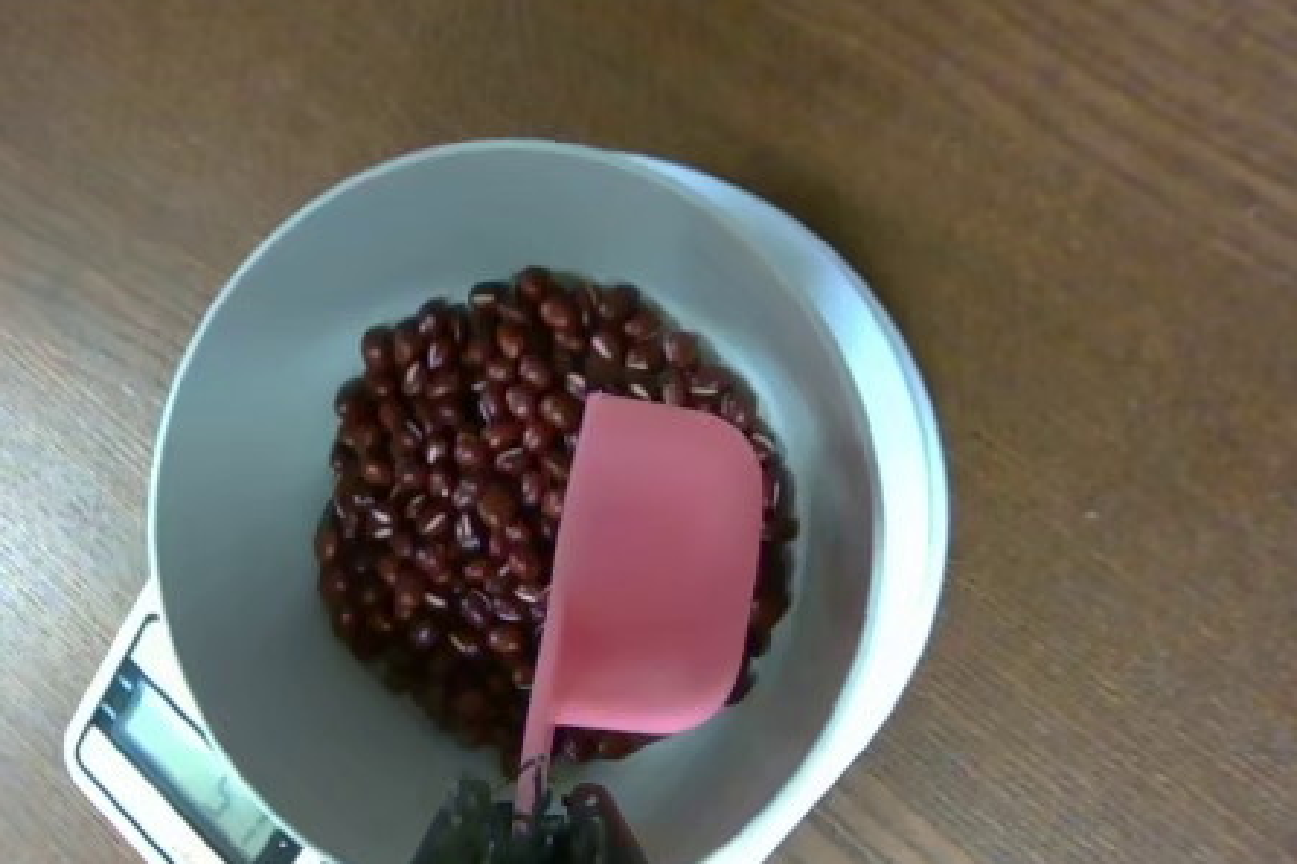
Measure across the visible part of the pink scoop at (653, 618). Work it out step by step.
Real size ≈ 2.5 cm
Endpoints: (552, 602), (744, 634)
Size in the image = √((744 − 552)² + (634 − 602)²) = 195 px
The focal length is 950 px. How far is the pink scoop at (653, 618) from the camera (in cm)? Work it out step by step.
Distance = focal length × real size / size in the image = 950 × 2.5 / 195 = 12.2 cm
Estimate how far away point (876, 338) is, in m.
0.175
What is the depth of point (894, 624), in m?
0.176
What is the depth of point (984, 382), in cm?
20.6
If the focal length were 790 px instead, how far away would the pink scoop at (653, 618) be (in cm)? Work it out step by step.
Distance = focal length × real size / size in the image = 790 × 2.5 / 195 = 10.1 cm
